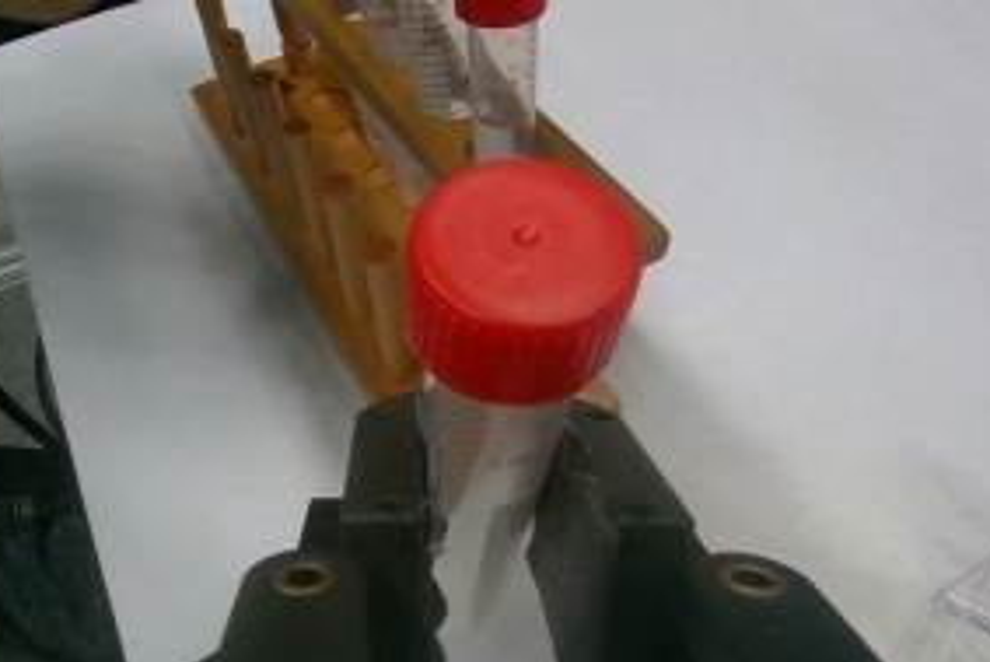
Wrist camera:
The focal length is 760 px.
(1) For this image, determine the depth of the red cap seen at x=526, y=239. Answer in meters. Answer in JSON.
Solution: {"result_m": 0.054}
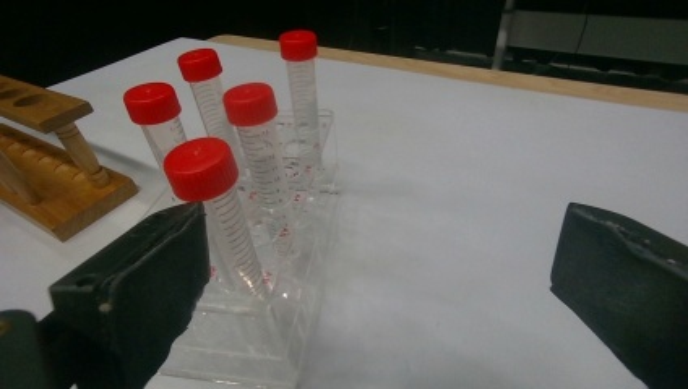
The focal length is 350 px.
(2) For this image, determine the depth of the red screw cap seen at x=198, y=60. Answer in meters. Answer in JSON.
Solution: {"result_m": 0.179}
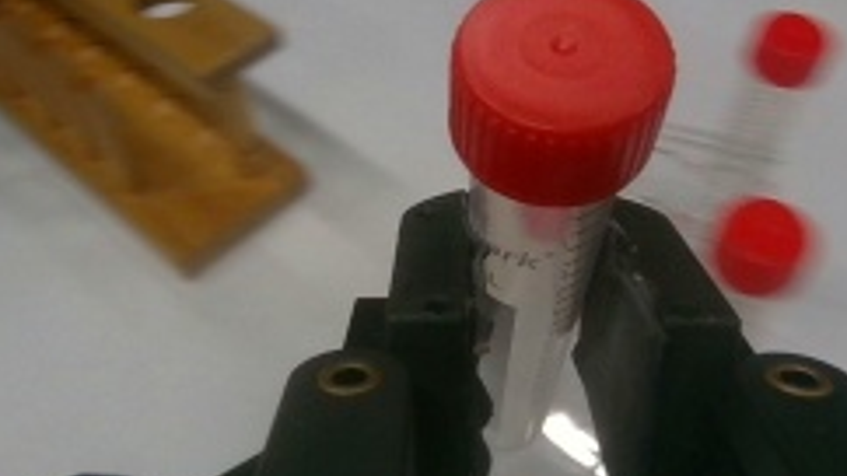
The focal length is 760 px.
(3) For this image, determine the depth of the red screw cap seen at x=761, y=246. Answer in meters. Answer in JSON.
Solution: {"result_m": 0.158}
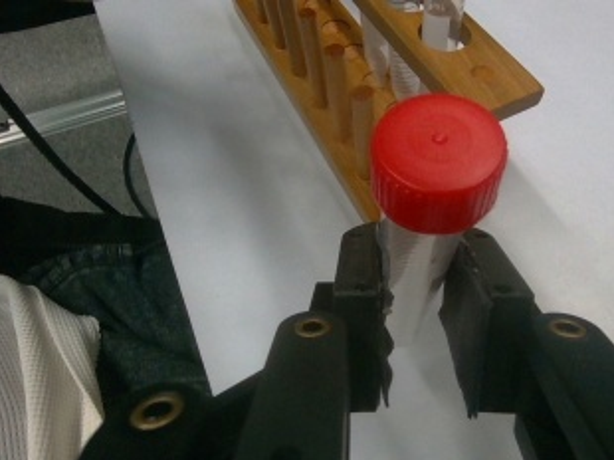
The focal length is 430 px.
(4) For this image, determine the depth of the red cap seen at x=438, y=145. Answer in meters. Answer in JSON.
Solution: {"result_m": 0.051}
